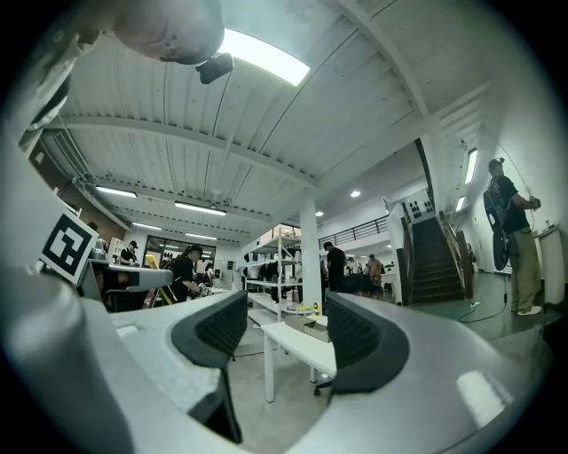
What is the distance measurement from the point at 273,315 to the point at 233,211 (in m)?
2.88

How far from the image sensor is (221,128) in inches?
56.34

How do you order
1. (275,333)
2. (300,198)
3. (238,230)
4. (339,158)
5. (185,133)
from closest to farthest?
1. (275,333)
2. (185,133)
3. (339,158)
4. (300,198)
5. (238,230)

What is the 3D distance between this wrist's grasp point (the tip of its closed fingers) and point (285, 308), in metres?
2.13

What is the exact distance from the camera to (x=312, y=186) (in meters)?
2.38

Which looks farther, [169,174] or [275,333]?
[169,174]

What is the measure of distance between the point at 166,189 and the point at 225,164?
1.84 meters

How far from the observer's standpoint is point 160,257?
4.29 meters

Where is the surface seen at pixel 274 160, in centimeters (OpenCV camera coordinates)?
(-15.8, -106.7, 200.3)

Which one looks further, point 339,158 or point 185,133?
point 339,158

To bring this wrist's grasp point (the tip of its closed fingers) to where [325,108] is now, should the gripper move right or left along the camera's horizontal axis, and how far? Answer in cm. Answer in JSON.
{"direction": "right", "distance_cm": 48.0}

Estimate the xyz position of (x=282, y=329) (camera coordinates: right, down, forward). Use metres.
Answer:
(-0.014, 0.738, 0.832)

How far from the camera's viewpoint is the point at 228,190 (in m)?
2.75

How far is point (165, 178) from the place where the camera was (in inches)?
85.39

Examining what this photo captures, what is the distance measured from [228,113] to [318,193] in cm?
193.4

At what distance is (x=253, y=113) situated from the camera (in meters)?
1.29

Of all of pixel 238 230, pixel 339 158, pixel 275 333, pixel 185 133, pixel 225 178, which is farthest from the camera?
pixel 238 230

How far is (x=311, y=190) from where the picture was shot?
2.62m

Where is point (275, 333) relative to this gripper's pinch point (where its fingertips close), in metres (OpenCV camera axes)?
(-0.053, 0.655, 0.647)

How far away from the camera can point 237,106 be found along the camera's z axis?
1.19 meters

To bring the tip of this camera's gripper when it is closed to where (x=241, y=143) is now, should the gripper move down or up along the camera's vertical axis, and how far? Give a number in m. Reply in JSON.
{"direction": "up", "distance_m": 1.251}

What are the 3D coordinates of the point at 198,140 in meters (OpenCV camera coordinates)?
(-1.132, -1.139, 1.408)

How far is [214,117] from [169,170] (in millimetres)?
1520

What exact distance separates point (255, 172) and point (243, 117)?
3.343 ft

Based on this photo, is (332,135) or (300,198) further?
(300,198)

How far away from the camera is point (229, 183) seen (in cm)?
252.1

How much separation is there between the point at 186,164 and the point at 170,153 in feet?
1.10
